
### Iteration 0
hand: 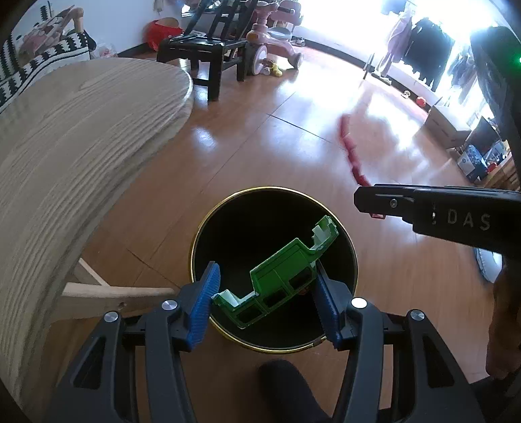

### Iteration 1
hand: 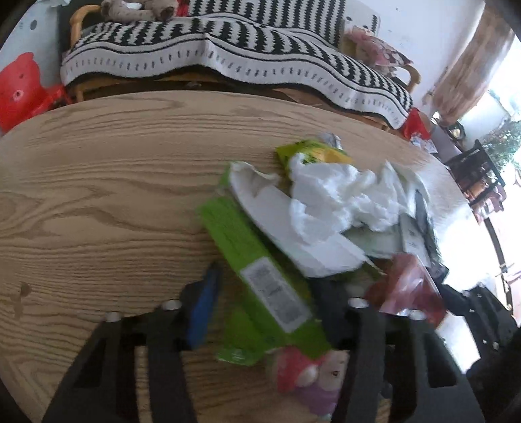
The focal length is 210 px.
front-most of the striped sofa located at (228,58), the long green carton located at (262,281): The long green carton.
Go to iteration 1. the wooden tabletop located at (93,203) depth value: 133mm.
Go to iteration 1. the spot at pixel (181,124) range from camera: 208mm.
